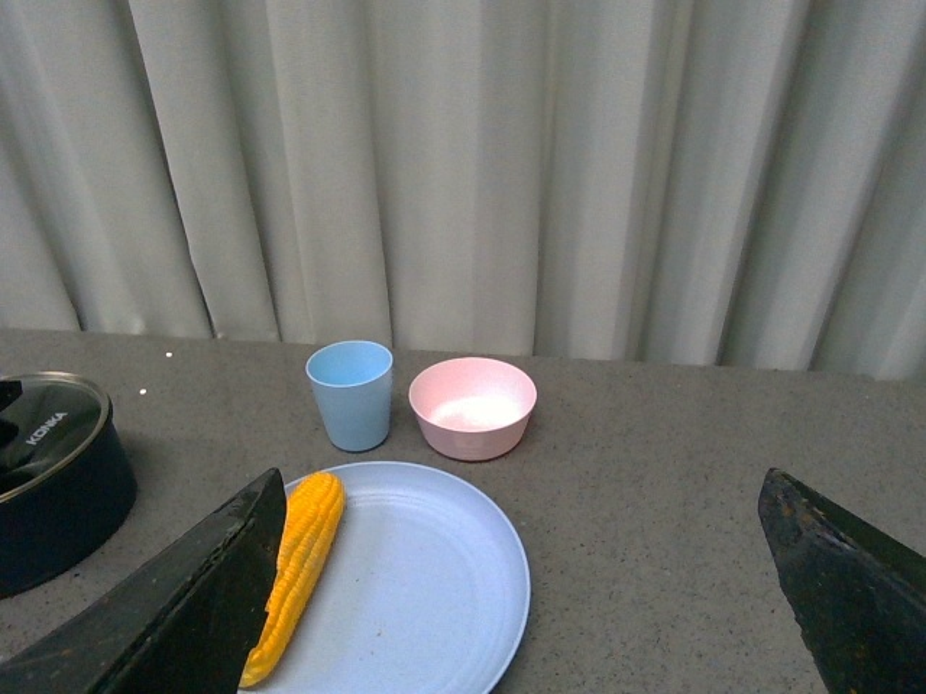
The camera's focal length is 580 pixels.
- Would a gripper entering from the left border of the photo reach the corn located at x=316, y=502 sooner than one entering from the right border?
- Yes.
- To push the corn located at x=316, y=502 off the farther of the photo's left and right edges, which side of it do I poke, right or left?
- Left.
